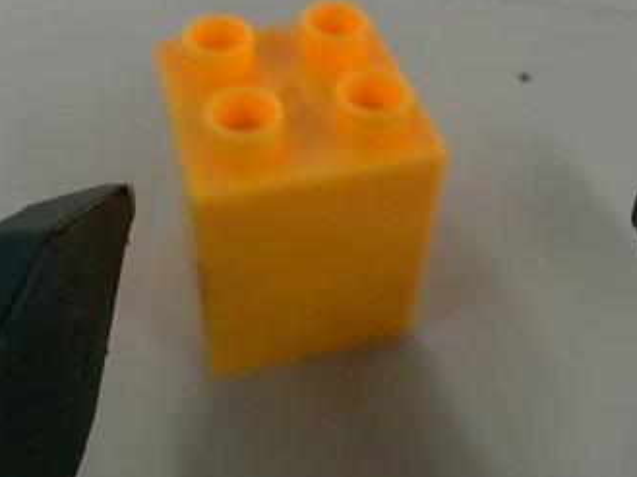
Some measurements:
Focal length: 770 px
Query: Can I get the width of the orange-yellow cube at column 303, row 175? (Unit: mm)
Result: 34
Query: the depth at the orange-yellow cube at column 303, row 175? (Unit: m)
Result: 0.097
